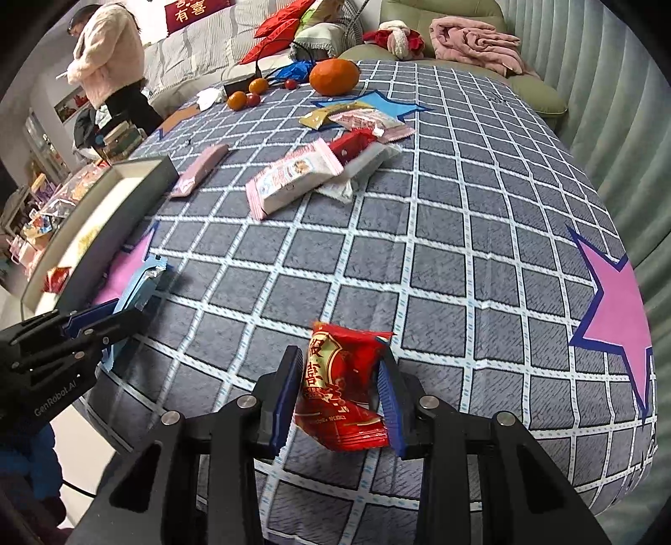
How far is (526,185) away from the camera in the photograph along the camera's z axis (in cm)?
18.7

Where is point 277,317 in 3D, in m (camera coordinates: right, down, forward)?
(-0.035, 0.018, 0.149)

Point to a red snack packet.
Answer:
(342, 390)

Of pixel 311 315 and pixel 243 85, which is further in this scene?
pixel 243 85

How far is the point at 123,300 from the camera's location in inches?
5.51

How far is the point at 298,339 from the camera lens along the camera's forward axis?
14.1 centimetres

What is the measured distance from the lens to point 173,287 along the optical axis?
170 millimetres

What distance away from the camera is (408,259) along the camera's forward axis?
0.523 feet

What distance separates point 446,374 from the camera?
0.122m

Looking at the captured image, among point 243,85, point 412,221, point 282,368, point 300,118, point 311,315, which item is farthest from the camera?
point 243,85

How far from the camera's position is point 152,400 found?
123 millimetres

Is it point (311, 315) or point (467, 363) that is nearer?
point (467, 363)

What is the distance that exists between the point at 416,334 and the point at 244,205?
169 mm

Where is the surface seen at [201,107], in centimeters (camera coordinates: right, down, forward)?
(-28.6, -37.4, 38.8)

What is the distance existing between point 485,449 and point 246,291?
0.153 m

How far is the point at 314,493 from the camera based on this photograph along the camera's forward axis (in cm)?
9.4

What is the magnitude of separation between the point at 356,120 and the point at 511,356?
25.3 centimetres

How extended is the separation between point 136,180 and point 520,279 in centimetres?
46.4
